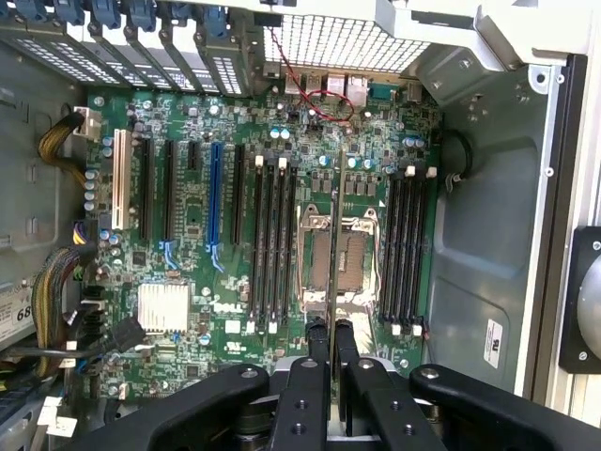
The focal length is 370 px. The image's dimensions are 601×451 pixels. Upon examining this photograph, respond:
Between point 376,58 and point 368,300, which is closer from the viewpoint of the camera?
point 376,58

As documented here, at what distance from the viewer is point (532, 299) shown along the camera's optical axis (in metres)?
0.208

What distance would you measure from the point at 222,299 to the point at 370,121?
0.215m

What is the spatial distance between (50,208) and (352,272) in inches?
10.34

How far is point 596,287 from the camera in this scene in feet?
1.207

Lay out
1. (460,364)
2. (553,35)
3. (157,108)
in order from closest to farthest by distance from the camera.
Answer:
1. (553,35)
2. (460,364)
3. (157,108)

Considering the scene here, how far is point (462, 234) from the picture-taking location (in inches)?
12.07

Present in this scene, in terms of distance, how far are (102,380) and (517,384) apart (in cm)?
34.4

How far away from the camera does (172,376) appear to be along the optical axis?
0.349m

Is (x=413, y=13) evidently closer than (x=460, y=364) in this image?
Yes

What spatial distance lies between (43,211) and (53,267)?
58 mm

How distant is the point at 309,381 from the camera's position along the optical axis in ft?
0.328

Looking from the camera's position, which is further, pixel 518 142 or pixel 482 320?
pixel 482 320

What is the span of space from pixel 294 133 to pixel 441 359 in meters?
0.240

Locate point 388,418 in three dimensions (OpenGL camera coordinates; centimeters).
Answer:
(1.9, -4.1, -7.9)

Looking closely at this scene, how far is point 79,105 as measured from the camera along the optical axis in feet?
1.054

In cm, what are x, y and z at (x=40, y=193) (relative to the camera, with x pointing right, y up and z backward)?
(-19.8, 2.8, -28.0)

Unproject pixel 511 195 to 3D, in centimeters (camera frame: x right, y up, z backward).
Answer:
(13.8, 2.2, -23.9)

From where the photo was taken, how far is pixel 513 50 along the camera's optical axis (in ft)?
0.654

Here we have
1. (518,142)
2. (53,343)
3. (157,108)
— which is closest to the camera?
(518,142)

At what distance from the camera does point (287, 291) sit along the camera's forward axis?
1.132 ft

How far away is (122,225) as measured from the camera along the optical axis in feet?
1.050

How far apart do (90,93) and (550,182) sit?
0.357m
